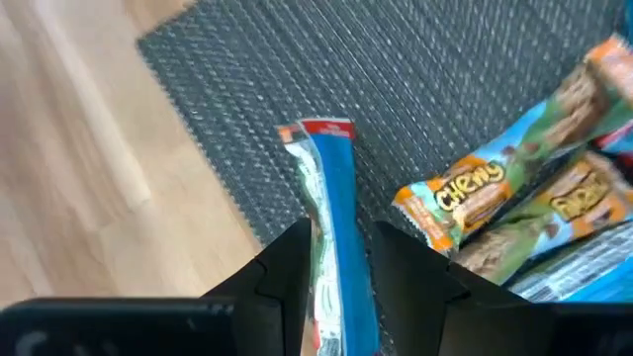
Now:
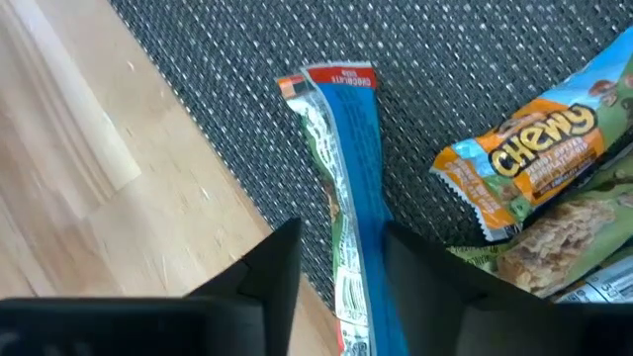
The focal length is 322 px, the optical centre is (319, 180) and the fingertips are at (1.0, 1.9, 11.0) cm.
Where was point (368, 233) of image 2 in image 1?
[344, 250]
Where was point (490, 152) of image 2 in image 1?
[435, 192]
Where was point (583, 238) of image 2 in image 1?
[497, 257]
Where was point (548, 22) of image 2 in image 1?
[477, 101]
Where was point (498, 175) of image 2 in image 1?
[441, 209]
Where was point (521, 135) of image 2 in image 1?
[456, 181]
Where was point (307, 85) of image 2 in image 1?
[302, 134]
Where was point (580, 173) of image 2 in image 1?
[497, 210]
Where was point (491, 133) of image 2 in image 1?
[436, 178]
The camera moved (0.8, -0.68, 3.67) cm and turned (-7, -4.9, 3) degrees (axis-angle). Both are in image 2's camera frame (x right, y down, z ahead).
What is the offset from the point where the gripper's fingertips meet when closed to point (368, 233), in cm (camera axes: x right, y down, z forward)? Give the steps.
Same point in image 1: (344, 250)
Lens distortion: small
Corrected for the turn = (344, 250) rotated by (7, 4.9, -3) degrees = (374, 208)
Parallax in y = 208 - 233 = -25 px
Pixels from centre = 208 - 180 = 28 px
Depth = (focal length * move down - pixels from centre * move ahead) / parallax = (322 * (-0.68) - 28 * 3.67) / (-25) = (-218.96 - 102.76) / (-25) = -321.72 / (-25) = 12.9 cm
Right of the camera = (x - centre x) * depth / focal length = (368 - 319) * 12.9 / 322 = 2.0 cm
Down from the camera = (y - centre y) * depth / focal length = (233 - 180) * 12.9 / 322 = 2.1 cm
From the fingertips = (right, down, depth) - fingertips = (2.0, 2.1, 12.9) - (1.0, 1.9, 11.0) = (1.0, 0.2, 1.9) cm
If I closed now, would that point be between the fingertips? no
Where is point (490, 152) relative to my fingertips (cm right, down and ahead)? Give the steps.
Same point in image 1: (435, 192)
Lens distortion: small
Corrected for the turn = (435, 192) rotated by (7, 4.9, -3) degrees = (467, 145)
Parallax in x = 467 - 490 = -23 px
Pixels from centre = 467 - 319 = 148 px
Depth = (focal length * move right - pixels from centre * move ahead) / parallax = (322 * 0.8 - 148 * 3.67) / (-23) = (257.6 - 543.16) / (-23) = -285.56 / (-23) = 12.4 cm
Right of the camera = (x - centre x) * depth / focal length = (490 - 319) * 12.4 / 322 = 6.6 cm
Down from the camera = (y - centre y) * depth / focal length = (152 - 180) * 12.4 / 322 = -1.1 cm
From the fingertips = (right, down, depth) - fingertips = (6.6, -1.1, 12.4) - (1.0, 1.9, 11.0) = (5.6, -3.0, 1.4) cm
If I closed now, would that point be between the fingertips? no
